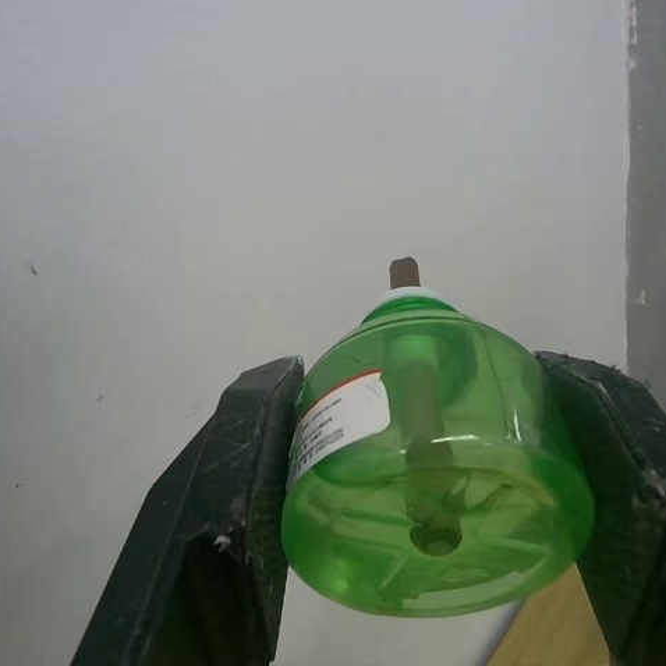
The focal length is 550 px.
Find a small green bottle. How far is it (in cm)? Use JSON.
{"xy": [438, 502], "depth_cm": 7.0}
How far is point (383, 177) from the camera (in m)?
0.340
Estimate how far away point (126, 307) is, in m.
0.222
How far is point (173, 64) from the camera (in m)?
0.234
